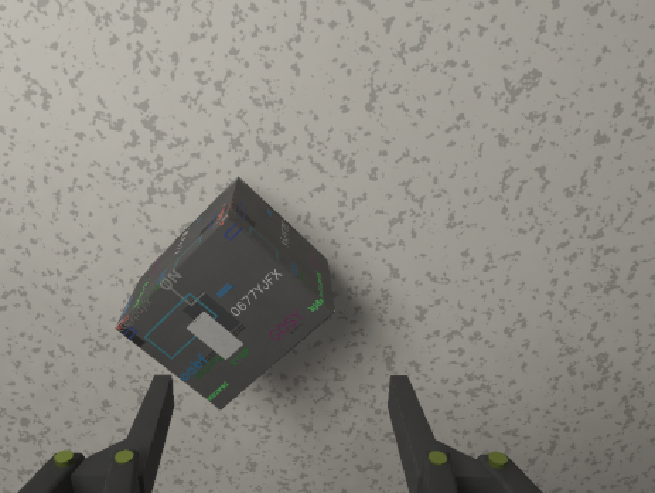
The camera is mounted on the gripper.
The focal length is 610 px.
Question: What is the true 3D distance from pixel <436, 41> to the box seen at <229, 296>? [inches]
Answer: 5.5

Question: What is the true 3D distance from pixel <637, 471> to pixel <4, 12>? [inches]
Answer: 16.2

Question: What is the true 3D distance from pixel <361, 152> to pixel <624, 146>? [inches]
Answer: 4.7

Question: What is the true 3D distance from pixel <560, 315> to pixel <112, 197>? [inches]
Answer: 9.2

Question: Out of pixel <560, 315> and the box seen at <229, 296>, which is closer in?
Answer: box seen at <229, 296>

Question: Give me the range from the camera to pixel <624, 146>. [inches]
Answer: 11.6

Question: Give me the range from the camera to pixel <112, 197>. [inches]
Answer: 11.4

Question: From where the camera sits, does pixel <436, 41> lie nearer than pixel <637, 471>? Reply YES or NO.
Answer: YES

